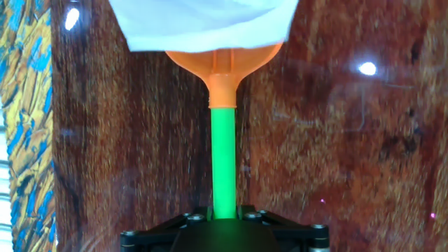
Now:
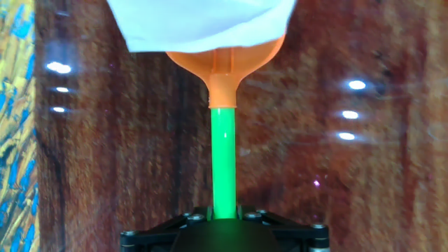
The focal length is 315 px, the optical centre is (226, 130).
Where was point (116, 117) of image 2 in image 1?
[136, 156]
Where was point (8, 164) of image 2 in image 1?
[26, 194]
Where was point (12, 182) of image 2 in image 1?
[30, 210]
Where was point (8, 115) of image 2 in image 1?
[25, 146]
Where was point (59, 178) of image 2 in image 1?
[77, 209]
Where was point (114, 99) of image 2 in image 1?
[134, 138]
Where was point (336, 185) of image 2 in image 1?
[356, 235]
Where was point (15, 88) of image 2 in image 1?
[32, 120]
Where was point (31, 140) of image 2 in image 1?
[49, 171]
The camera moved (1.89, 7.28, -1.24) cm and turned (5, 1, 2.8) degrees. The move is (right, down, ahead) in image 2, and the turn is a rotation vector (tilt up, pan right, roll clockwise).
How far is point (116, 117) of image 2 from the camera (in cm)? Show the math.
In image 1: (136, 156)
Lens distortion: small
Without the rotation = (136, 156) rotated by (-5, -1, -2.8) degrees = (131, 189)
Shift in y = 189 - 117 = 72 px
Pixels from centre = 189 - 130 = 59 px
Depth = (focal length · move down - pixels from centre · move ahead) / shift = (315 · 7.28 - 59 · (-1.24)) / 72 = (2293.2 - (-73.16)) / 72 = 2366.36 / 72 = 32.9 cm
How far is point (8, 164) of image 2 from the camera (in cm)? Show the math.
In image 1: (26, 194)
Lens distortion: small
Without the rotation = (26, 194) rotated by (-5, -1, -2.8) degrees = (18, 234)
Shift in y = 234 - 164 = 70 px
Pixels from centre = 234 - 130 = 104 px
Depth = (focal length · move down - pixels from centre · move ahead) / shift = (315 · 7.28 - 104 · (-1.24)) / 70 = (2293.2 - (-128.96)) / 70 = 2422.16 / 70 = 34.6 cm
